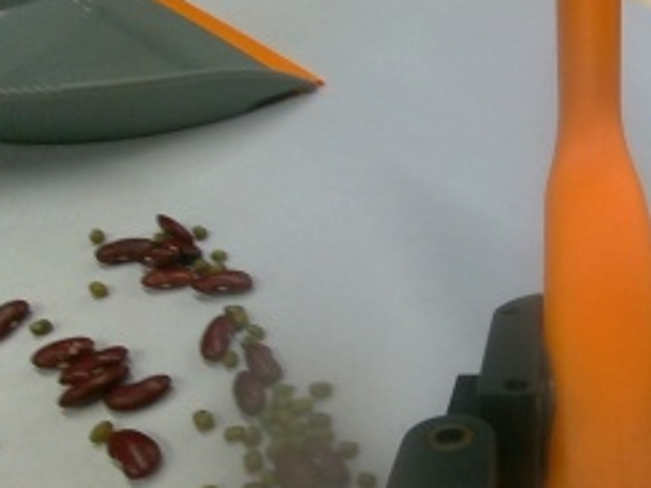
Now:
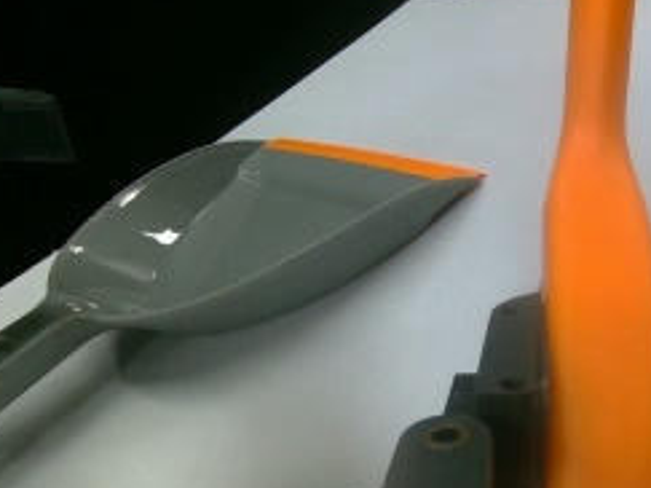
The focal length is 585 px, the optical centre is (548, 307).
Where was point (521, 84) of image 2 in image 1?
[396, 14]
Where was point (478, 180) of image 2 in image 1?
[314, 86]
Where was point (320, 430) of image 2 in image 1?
[65, 260]
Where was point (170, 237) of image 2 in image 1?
out of view
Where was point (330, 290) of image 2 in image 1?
[127, 138]
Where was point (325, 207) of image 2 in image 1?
[153, 58]
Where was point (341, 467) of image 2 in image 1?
[74, 297]
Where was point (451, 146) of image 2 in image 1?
[306, 46]
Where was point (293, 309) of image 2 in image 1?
[79, 143]
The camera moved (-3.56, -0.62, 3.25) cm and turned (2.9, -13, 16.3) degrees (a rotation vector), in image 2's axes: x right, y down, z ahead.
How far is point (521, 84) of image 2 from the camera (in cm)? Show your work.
Match in image 1: (396, 14)
Lens distortion: small
Without the rotation = (396, 14) rotated by (-2.9, 13, -16.3) degrees = (466, 94)
Parallax in x = 466 − 521 = -55 px
Pixels from centre = 466 − 548 = -82 px
Depth = (focal length × move right − pixels from centre × move ahead) / parallax = (585 × (-3.56) − (-82) × 3.25) / (-55) = (-2082.6 − (-266.5)) / (-55) = -1816.1 / (-55) = 33.0 cm
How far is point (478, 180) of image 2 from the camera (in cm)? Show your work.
Match in image 1: (314, 86)
Lens distortion: small
Without the rotation = (314, 86) rotated by (-2.9, 13, -16.3) degrees = (415, 183)
Parallax in x = 415 − 478 = -63 px
Pixels from centre = 415 − 548 = -133 px
Depth = (focal length × move right − pixels from centre × move ahead) / parallax = (585 × (-3.56) − (-133) × 3.25) / (-63) = (-2082.6 − (-432.25)) / (-63) = -1650.35 / (-63) = 26.2 cm
